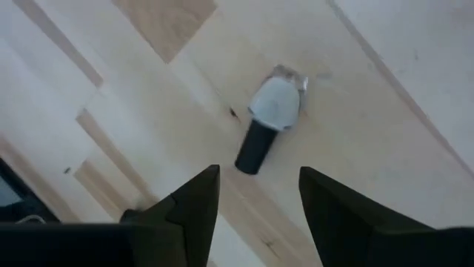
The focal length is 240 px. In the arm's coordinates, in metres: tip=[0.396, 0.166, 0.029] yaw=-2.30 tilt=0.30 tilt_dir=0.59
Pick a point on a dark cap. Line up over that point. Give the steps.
Dark cap: pixel (256, 147)
Where the gripper would land: (269, 154)
Offset right in the picture ≈ -0.008 m
Offset up in the picture ≈ 0.004 m
Picture right, in the arm's axes = (cos(yaw), sin(yaw)) = (cos(-2.30), sin(-2.30)) = (-0.666, -0.746)
Picture up, in the arm's axes = (-sin(yaw), cos(yaw)) = (0.746, -0.666)
Move = offset right * picture right + offset up * picture up = -0.008 * (-0.666, -0.746) + 0.004 * (0.746, -0.666) = (0.008, 0.003) m
Target = tip + move = (0.396, 0.166) + (0.008, 0.003) = (0.404, 0.169) m
Length of the move = sqrt(0.008^2 + 0.003^2) = 0.009 m
Lined up to begin with (within 0.02 m)? 0.009 < 0.02, so yes
